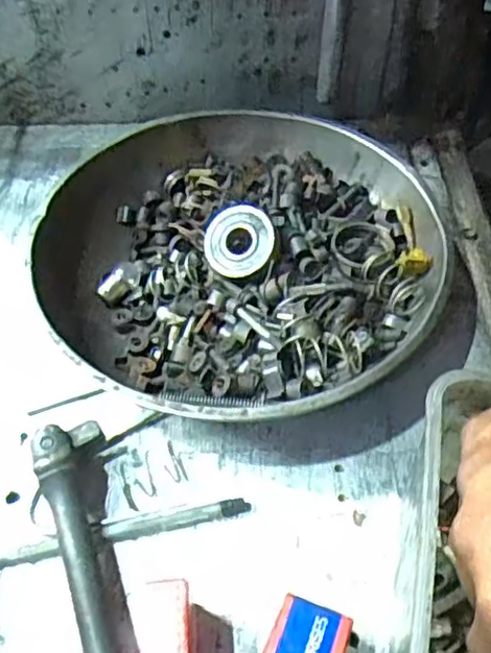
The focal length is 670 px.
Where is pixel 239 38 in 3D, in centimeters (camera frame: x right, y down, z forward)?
(-0.4, -21.6, 49.9)

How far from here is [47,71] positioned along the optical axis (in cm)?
52.6

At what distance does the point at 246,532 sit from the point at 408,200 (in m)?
0.233

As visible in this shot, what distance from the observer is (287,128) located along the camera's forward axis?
474 mm

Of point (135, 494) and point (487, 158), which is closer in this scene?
point (135, 494)

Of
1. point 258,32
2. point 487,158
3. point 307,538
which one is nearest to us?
point 307,538

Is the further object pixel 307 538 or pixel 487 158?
pixel 487 158

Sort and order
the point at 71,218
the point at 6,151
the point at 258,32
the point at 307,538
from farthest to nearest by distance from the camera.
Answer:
the point at 6,151, the point at 258,32, the point at 71,218, the point at 307,538

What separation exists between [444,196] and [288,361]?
205 millimetres

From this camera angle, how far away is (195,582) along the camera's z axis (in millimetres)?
337

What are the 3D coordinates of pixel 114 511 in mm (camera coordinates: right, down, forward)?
(-69, 98, 357)

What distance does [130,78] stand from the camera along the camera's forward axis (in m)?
0.531

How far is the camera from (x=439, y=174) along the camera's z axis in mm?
517

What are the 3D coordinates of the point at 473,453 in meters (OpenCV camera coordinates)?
(0.086, 0.048, 0.248)

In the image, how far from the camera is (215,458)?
375 millimetres

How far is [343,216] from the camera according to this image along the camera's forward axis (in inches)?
17.60

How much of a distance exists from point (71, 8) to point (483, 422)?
1.349ft

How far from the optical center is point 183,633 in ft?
0.929

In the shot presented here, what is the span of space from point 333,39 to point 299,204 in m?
0.124

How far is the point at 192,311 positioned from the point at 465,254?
0.654 ft

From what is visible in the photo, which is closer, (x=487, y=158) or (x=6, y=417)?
(x=6, y=417)

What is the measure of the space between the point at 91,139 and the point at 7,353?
0.216 metres

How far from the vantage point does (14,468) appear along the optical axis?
14.95 inches
